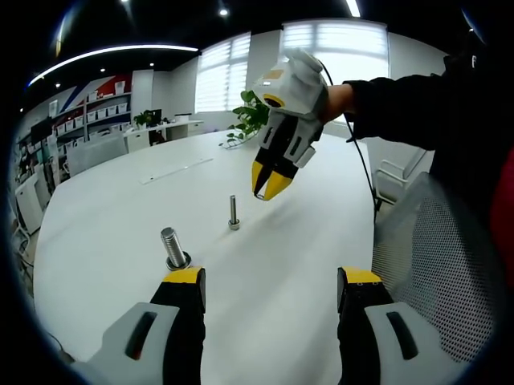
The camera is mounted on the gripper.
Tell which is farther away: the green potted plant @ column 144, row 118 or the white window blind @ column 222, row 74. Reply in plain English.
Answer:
The white window blind is further away.
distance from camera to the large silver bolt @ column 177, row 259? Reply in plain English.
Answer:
I'd say 17.9 cm.
